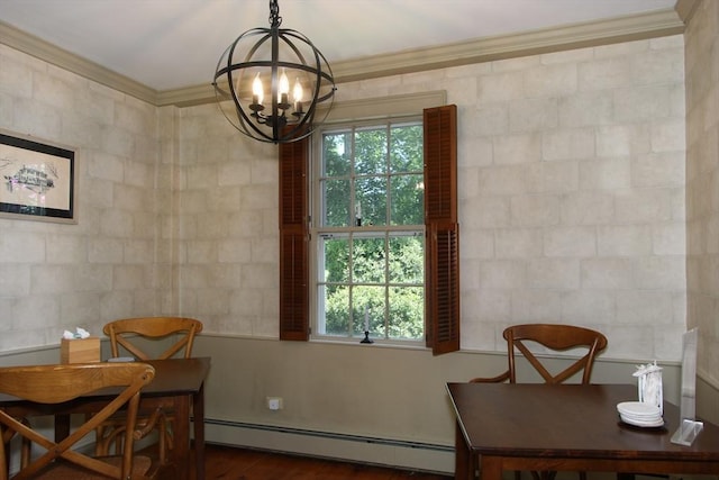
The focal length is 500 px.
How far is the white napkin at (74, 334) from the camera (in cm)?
254.5
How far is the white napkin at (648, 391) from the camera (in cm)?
189.8
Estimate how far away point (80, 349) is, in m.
2.484
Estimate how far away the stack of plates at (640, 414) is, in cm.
179.3
